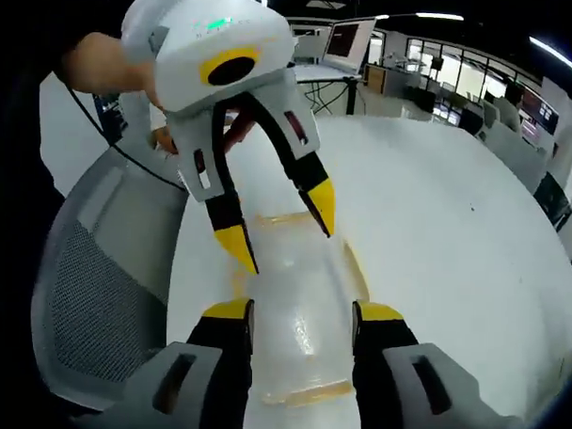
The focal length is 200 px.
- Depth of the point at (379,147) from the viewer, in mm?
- About 461 mm
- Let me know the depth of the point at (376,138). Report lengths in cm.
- About 49.6 cm
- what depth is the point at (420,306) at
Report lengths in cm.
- About 19.5 cm
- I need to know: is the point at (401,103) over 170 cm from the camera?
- Yes
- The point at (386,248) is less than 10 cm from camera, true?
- No
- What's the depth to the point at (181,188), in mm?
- About 390 mm
